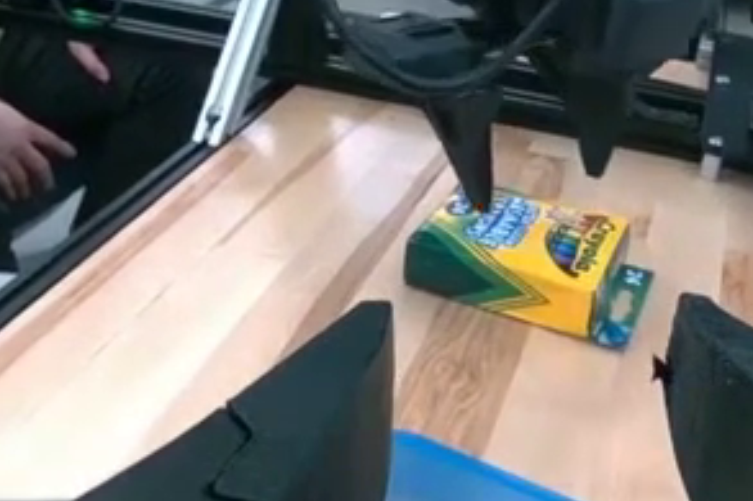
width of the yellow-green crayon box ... 6 centimeters
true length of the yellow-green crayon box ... 12 centimeters
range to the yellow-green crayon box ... 40 centimeters
